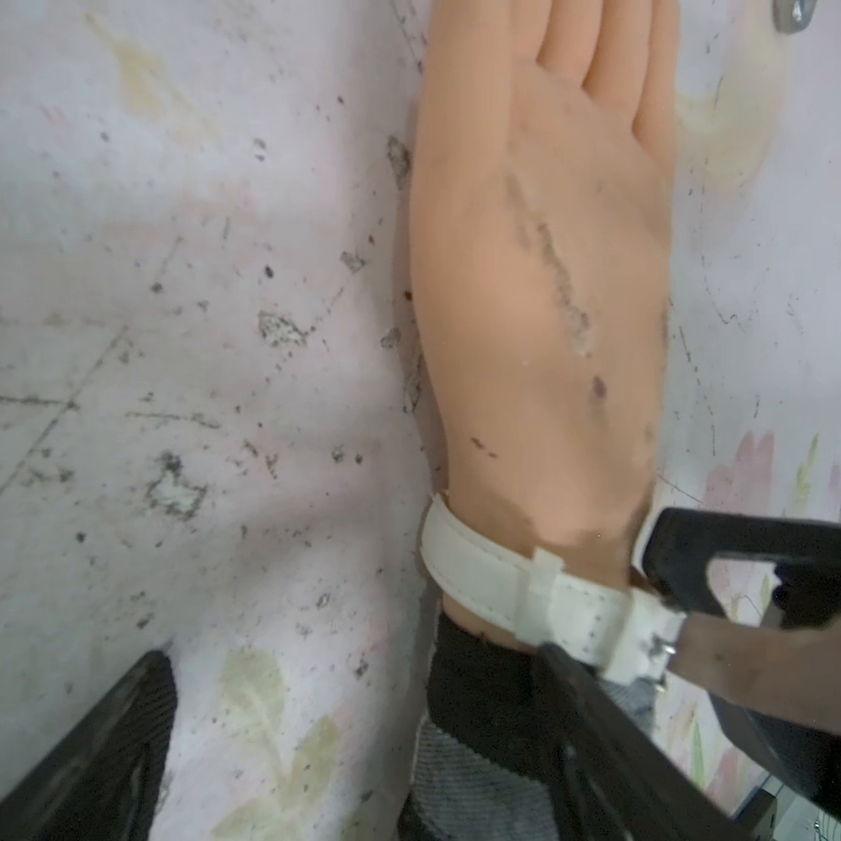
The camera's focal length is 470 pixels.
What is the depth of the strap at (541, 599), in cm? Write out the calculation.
Physical size ≈ 1.9 cm
Opposite edges: (522, 642), (561, 559)
Size in pixels = √((561 − 522)² + (642 − 559)²) = 92 px
Depth = focal length × physical size ÷ size in pixels = 470 × 1.9 ÷ 92 = 9.7 cm
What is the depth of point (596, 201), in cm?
10.6
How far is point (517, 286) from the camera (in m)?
0.095
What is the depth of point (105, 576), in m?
0.088
